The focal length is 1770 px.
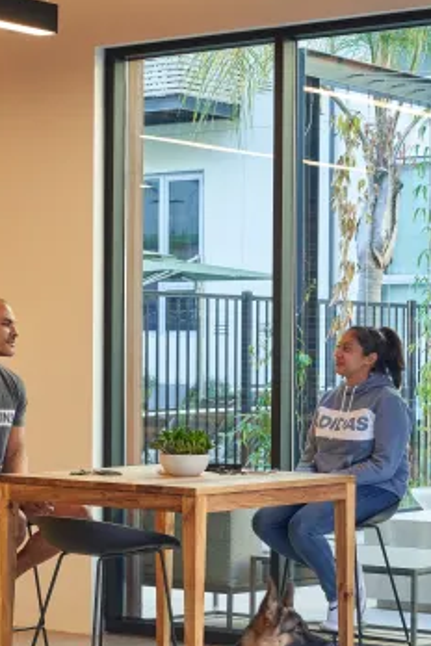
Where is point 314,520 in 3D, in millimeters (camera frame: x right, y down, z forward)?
(408, 812, 7279)

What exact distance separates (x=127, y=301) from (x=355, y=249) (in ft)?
4.51

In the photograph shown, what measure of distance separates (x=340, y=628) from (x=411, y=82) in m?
2.55

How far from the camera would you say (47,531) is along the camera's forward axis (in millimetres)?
6440

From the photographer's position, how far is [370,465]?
726 cm

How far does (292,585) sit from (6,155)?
298 cm

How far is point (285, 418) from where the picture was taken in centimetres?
829

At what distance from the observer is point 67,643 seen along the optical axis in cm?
862

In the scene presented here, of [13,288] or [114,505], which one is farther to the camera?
[13,288]

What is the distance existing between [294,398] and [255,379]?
0.25 meters

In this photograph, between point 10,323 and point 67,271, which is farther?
point 67,271

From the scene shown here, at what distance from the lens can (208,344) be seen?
8.64m

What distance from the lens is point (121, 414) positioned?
8903 mm

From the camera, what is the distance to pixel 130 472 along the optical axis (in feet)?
22.7

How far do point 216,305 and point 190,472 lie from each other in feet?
6.84

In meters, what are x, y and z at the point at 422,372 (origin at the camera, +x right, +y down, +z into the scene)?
(0.92, 0.22, 7.88)

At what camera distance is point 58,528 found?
20.9ft

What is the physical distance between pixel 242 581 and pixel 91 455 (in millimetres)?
1043

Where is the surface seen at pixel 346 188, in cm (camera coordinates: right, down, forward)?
(60, -62, 815)

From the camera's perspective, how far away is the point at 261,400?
842cm

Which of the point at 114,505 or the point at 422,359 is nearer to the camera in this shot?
the point at 114,505
